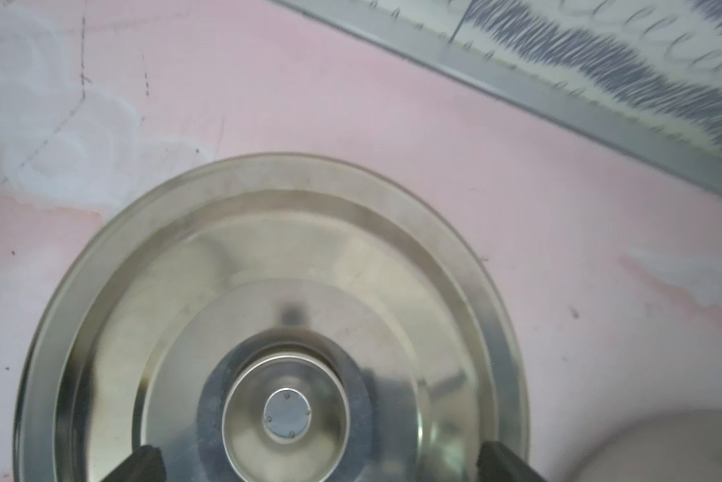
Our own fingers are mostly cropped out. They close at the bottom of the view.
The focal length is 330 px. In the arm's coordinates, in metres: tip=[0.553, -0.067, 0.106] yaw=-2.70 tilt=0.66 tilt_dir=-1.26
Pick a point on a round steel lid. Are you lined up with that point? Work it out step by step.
Round steel lid: pixel (275, 330)
Where the gripper would land if it went straight down: (307, 412)
Error right in the picture ~ -0.016 m
Error up in the picture ~ 0.038 m
Picture right, in the arm's axes = (cos(yaw), sin(yaw)) = (cos(-2.70), sin(-2.70)) = (-0.904, -0.427)
Picture up, in the arm's axes = (-sin(yaw), cos(yaw)) = (0.427, -0.904)
Move = error right * picture right + error up * picture up = -0.016 * (-0.904, -0.427) + 0.038 * (0.427, -0.904) = (0.031, -0.028) m
Goal = tip + move = (0.553, -0.067) + (0.031, -0.028) = (0.584, -0.095) m
Length of the move = sqrt(0.031**2 + (-0.028)**2) = 0.042 m
Lined up (within 0.02 m)? 0.042 >= 0.02, so no
